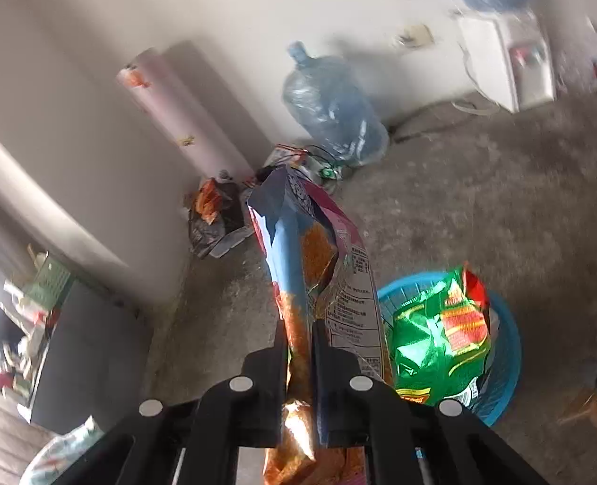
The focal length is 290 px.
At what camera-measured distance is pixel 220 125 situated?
46.66 inches

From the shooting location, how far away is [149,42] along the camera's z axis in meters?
0.88

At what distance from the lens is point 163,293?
109.3 cm

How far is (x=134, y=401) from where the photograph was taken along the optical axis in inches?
33.83

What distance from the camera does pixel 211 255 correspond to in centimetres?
118.0

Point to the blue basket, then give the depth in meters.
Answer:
[503, 377], 0.252 meters

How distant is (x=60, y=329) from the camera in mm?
715

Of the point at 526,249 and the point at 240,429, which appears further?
the point at 526,249

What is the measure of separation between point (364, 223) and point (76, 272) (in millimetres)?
1097

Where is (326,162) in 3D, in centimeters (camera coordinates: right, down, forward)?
(10.4, -29.4, 104.1)

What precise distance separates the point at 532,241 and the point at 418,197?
0.36 meters

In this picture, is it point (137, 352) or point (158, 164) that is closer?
point (137, 352)

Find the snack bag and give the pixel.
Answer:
(316, 288)

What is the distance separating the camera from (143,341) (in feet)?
3.36

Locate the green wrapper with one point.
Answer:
(439, 349)

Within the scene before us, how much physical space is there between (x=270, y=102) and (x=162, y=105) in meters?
0.44

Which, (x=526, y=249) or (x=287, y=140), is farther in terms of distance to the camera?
(x=287, y=140)

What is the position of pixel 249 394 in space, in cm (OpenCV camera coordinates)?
(-1.3, 4.1, 7.0)

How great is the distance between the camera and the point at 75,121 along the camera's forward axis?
859mm

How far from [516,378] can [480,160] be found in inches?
28.00
